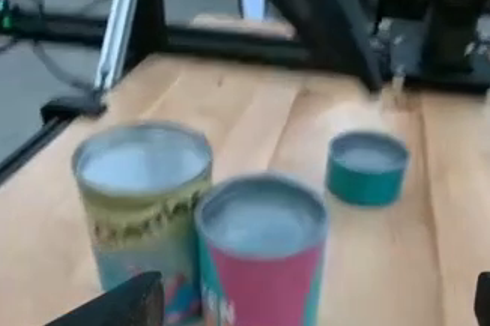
Prompt: Working up from the photo's lower edge, would the pink can seen at (260,212) be met later than the tuna can seen at (143,163)?
Options: yes | no
Response: no

Prompt: Assuming identical actual sizes, which would cover fewer pixels: the tuna can seen at (143,163) or the blue-grey-topped can seen at (367,166)?
Options: the blue-grey-topped can | the tuna can
Response: the blue-grey-topped can

Prompt: If something struck the blue-grey-topped can seen at (367,166) on its right as seen in the photo, would the blue-grey-topped can seen at (367,166) move toward the edge or the middle of the frame?
Options: the edge | the middle
Response: the middle

Prompt: Loading items starting from the right side of the image, is the tuna can seen at (143,163) loaded after or before the pink can seen at (260,212)?
Options: after | before
Response: after

Prompt: After mirroring the image horizontally, which of the two has the smaller x coordinate, the blue-grey-topped can seen at (367,166) or the pink can seen at (260,212)?
Options: the blue-grey-topped can | the pink can
Response: the blue-grey-topped can

